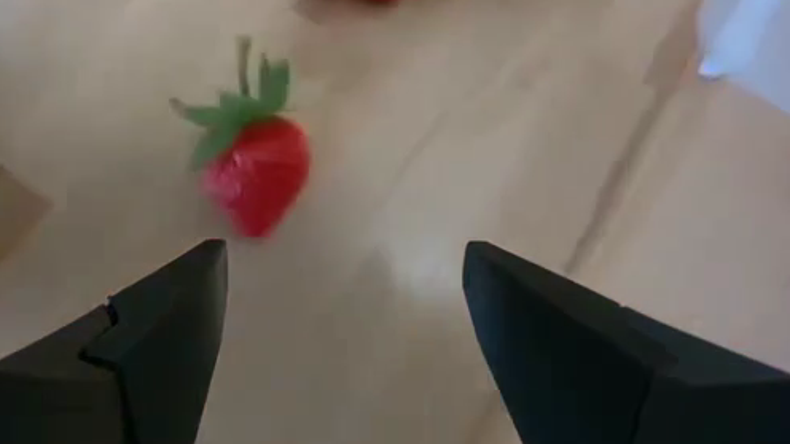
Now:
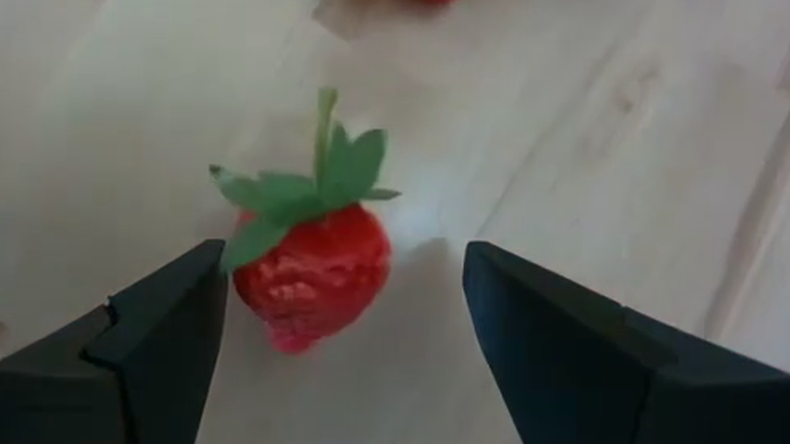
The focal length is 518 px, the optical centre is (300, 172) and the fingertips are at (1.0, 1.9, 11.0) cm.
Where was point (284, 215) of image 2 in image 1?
[231, 127]
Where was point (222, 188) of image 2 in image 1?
[185, 115]
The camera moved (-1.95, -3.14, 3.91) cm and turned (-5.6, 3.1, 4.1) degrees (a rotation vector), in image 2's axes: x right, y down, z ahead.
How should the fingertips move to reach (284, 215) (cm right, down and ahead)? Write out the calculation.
In image 1: (231, 127)
Lens distortion: small
With the camera's turn undone = (231, 127) rotated by (5.6, -3.1, -4.1) degrees = (196, 81)
Parallax in y = 81 - 215 = -134 px
Pixels from centre = 81 - 172 = -91 px
Depth = (focal length * move down - pixels from centre * move ahead) / parallax = (518 * (-3.14) - (-91) * 3.91) / (-134) = (-1626.52 - (-355.81)) / (-134) = -1270.71 / (-134) = 9.5 cm
Right of the camera = (x - centre x) * depth / focal length = (284 - 300) * 9.5 / 518 = -0.3 cm
Down from the camera = (y - centre y) * depth / focal length = (215 - 172) * 9.5 / 518 = 0.8 cm
From the fingertips = (right, down, depth) - fingertips = (-0.3, 0.8, 9.5) - (1.0, 1.9, 11.0) = (-1.3, -1.1, -1.5) cm
Between the fingers? maybe
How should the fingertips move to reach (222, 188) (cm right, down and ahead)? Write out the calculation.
In image 1: (185, 115)
Lens distortion: small
With the camera's turn undone = (185, 115) rotated by (5.6, -3.1, -4.1) degrees = (147, 72)
Parallax in y = 72 - 188 = -116 px
Pixels from centre = 72 - 172 = -100 px
Depth = (focal length * move down - pixels from centre * move ahead) / parallax = (518 * (-3.14) - (-100) * 3.91) / (-116) = (-1626.52 - (-391)) / (-116) = -1235.52 / (-116) = 10.7 cm
Right of the camera = (x - centre x) * depth / focal length = (222 - 300) * 10.7 / 518 = -1.6 cm
Down from the camera = (y - centre y) * depth / focal length = (188 - 172) * 10.7 / 518 = 0.3 cm
From the fingertips = (right, down, depth) - fingertips = (-1.6, 0.3, 10.7) - (1.0, 1.9, 11.0) = (-2.6, -1.6, -0.3) cm
Between the fingers? maybe
